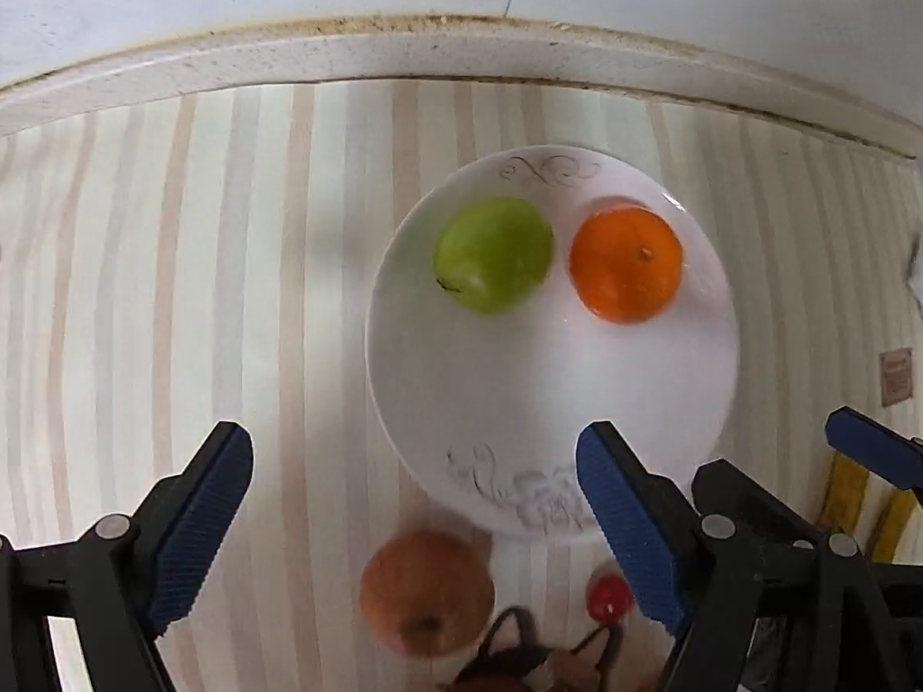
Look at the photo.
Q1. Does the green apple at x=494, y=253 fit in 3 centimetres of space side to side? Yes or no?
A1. No.

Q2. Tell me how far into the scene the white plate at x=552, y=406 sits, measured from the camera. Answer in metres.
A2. 0.251 metres.

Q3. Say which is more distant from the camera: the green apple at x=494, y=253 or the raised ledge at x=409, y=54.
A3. The raised ledge.

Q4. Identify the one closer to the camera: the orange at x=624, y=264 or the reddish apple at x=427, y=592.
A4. The reddish apple.

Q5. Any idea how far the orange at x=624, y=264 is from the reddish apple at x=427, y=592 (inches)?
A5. 7.1 inches.

